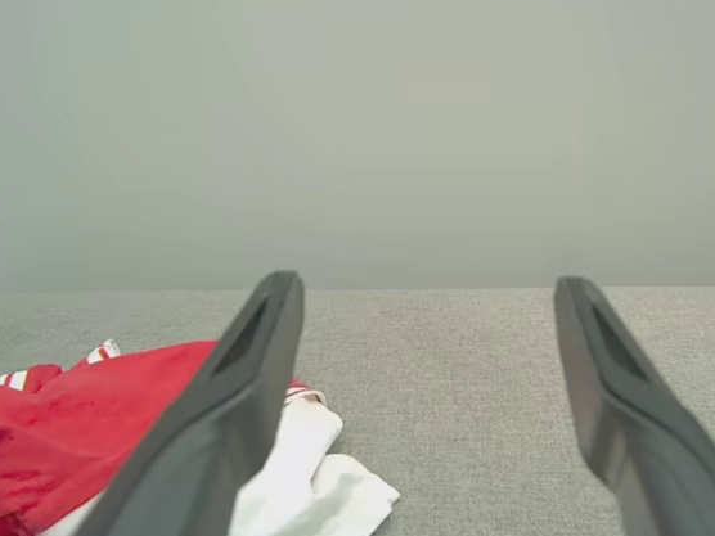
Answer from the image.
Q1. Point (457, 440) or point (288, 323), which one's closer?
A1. point (288, 323)

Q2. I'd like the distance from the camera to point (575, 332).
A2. 0.09 m

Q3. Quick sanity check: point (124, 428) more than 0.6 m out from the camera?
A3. no

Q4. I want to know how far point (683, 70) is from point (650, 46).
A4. 0.04 m

